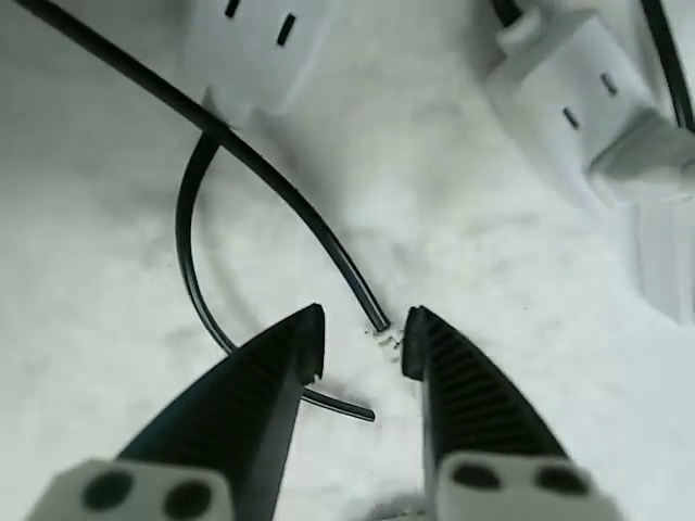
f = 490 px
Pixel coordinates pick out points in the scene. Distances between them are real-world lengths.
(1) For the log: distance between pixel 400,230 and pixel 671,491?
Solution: Approximately 19 cm
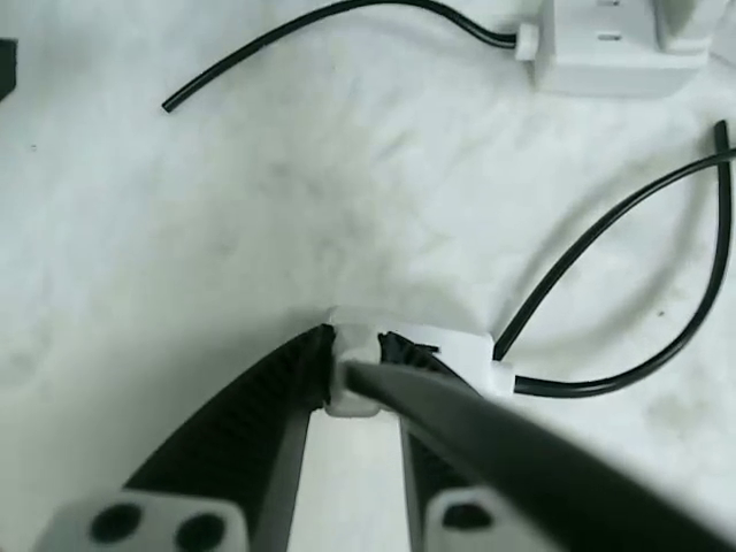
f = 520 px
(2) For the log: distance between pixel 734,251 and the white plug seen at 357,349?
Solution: Approximately 13 cm
